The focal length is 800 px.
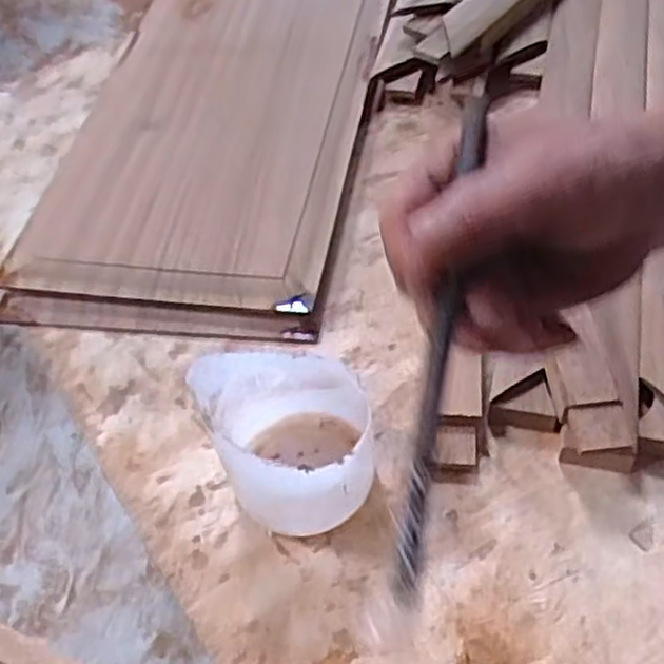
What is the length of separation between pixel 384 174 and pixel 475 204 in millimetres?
469

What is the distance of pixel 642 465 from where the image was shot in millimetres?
520

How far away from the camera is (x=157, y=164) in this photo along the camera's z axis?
739 mm

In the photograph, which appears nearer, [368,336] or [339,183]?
[368,336]

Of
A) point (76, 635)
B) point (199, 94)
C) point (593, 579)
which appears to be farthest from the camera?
point (76, 635)

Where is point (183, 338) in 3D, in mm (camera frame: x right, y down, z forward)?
(-115, 5, 622)

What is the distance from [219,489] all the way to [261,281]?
0.17 meters

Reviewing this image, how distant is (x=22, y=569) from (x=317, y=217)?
911 millimetres

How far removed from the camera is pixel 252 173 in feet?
2.51

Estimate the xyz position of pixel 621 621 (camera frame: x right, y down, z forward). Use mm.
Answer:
(171, 171, 461)

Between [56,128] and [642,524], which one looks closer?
[642,524]

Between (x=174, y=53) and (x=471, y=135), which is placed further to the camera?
(x=174, y=53)

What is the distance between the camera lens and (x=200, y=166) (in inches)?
29.64

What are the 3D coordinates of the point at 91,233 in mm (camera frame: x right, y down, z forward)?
(-212, -87, 711)

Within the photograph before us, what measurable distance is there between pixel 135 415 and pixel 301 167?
32.8cm

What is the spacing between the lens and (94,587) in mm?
1274

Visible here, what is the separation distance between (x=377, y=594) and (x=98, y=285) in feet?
1.08

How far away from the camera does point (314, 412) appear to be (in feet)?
1.85

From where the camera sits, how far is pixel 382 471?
53.5 centimetres

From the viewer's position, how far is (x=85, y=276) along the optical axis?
645 mm

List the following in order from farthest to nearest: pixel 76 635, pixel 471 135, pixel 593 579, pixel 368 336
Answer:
1. pixel 76 635
2. pixel 368 336
3. pixel 593 579
4. pixel 471 135

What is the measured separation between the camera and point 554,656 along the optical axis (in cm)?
45.2

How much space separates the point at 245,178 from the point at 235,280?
17.1 centimetres
